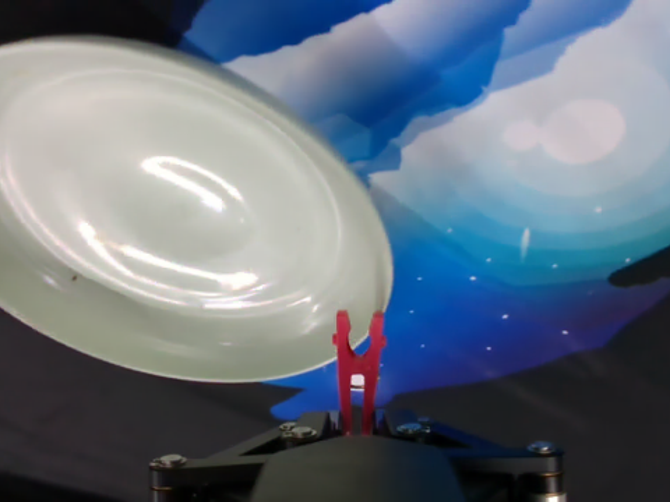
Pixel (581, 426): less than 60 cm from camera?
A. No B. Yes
B. Yes
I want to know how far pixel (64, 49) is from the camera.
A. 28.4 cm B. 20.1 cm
B. 20.1 cm
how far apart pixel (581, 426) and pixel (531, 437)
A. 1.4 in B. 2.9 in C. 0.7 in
A. 1.4 in
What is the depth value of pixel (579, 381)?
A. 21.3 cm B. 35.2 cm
B. 35.2 cm
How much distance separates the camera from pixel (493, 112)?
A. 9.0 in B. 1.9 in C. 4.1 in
A. 9.0 in
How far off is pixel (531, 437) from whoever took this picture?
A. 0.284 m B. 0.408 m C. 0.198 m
B. 0.408 m
